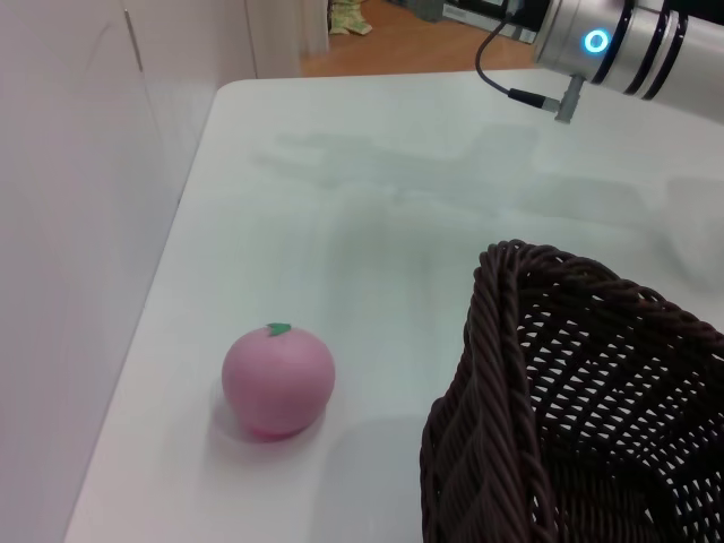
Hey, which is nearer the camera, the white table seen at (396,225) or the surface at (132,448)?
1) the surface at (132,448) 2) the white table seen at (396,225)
1)
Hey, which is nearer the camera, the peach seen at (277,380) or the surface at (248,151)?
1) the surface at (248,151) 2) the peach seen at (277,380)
2)
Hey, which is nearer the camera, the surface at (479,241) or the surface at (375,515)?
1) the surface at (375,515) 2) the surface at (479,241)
1)
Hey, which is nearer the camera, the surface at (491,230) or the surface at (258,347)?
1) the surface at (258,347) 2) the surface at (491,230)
1)
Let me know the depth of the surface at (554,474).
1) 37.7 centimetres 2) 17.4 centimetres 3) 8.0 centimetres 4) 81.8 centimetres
1)
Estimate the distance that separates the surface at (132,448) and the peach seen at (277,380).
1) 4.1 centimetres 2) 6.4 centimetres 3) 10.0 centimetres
3)
